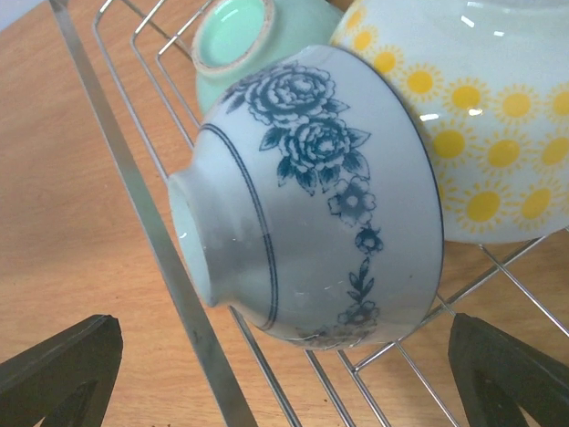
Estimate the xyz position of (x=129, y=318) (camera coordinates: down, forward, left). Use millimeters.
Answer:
(88, 297, 129)

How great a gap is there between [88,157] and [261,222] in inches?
13.91

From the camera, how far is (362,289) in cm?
9.9

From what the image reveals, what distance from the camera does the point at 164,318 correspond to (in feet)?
0.919

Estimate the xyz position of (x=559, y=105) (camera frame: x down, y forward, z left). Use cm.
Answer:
(-2.9, 9.6, -7.4)

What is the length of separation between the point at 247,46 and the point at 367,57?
0.311ft

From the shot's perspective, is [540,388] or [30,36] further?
[30,36]

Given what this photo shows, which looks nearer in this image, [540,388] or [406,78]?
[540,388]

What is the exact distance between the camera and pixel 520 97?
0.095m

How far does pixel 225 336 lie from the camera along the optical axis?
9.87 inches

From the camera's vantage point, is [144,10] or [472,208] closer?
[472,208]

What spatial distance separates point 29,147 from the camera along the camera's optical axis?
0.447 meters

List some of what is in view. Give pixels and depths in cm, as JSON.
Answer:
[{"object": "blue-flowered bowl", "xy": [313, 221], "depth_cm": 9.4}, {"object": "green bowl", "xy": [254, 31], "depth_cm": 18.2}, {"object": "yellow-patterned bowl", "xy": [488, 130], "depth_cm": 9.8}]

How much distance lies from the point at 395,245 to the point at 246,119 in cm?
5.4

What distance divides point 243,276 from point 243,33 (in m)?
0.141

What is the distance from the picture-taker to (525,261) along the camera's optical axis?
0.179 meters

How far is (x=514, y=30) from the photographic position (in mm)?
94

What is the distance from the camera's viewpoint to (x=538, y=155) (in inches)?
3.96
